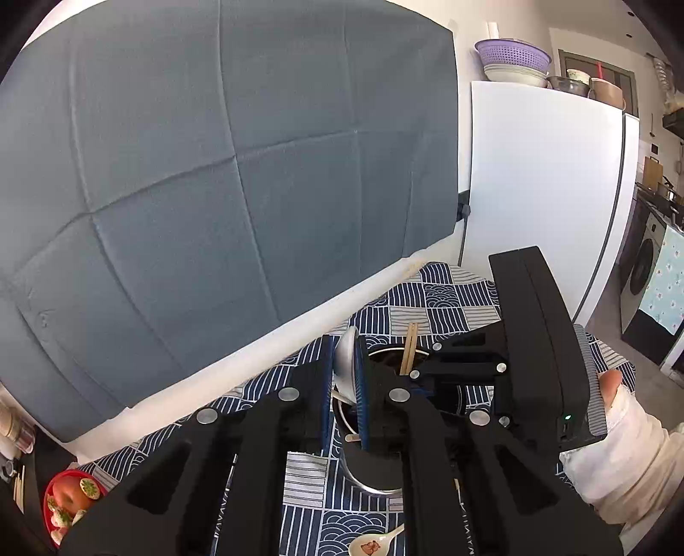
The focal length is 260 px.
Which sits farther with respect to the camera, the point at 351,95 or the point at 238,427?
the point at 351,95

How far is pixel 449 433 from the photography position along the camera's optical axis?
64 millimetres

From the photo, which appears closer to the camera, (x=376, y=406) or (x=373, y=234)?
(x=376, y=406)

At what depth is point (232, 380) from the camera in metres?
0.381

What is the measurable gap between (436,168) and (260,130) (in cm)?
44.0

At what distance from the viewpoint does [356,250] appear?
1.682 feet

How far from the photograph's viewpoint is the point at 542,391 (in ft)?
0.217

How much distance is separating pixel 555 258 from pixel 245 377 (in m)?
0.820

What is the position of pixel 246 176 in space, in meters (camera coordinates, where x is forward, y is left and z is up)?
(0.318, 0.126, 0.136)

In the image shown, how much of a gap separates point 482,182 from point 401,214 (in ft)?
1.148

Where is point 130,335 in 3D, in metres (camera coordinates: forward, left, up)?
(0.283, 0.303, -0.082)

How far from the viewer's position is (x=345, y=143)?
392mm

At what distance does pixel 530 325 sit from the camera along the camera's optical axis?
0.260ft

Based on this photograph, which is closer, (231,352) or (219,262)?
(219,262)

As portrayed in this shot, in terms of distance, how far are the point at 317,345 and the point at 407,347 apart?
0.246m

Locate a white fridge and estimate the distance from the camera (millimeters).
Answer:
(543, 193), 529 millimeters

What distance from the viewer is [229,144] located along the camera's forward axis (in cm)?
28.5

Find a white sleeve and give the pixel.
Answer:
[616, 406]

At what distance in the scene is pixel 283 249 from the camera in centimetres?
40.5
